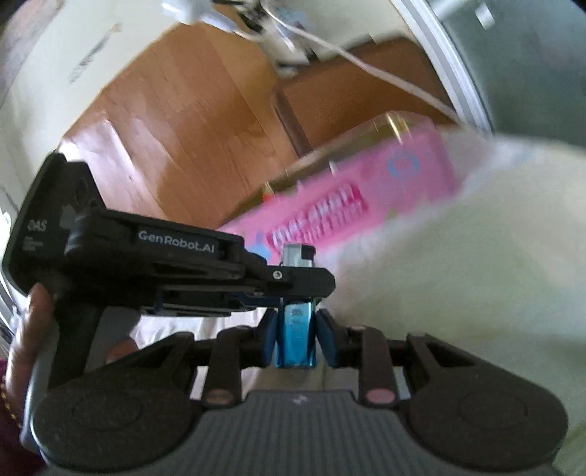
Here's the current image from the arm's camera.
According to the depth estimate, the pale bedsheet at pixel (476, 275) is 124 millimetres from the camera.
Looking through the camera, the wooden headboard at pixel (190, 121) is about 519 millimetres away.
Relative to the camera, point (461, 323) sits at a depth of 106 millimetres.
